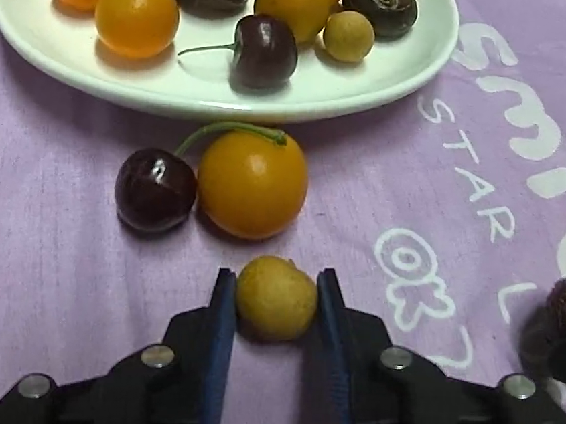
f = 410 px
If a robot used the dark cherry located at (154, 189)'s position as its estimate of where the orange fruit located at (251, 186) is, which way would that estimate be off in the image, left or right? left
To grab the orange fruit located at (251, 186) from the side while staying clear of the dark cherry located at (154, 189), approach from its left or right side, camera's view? right
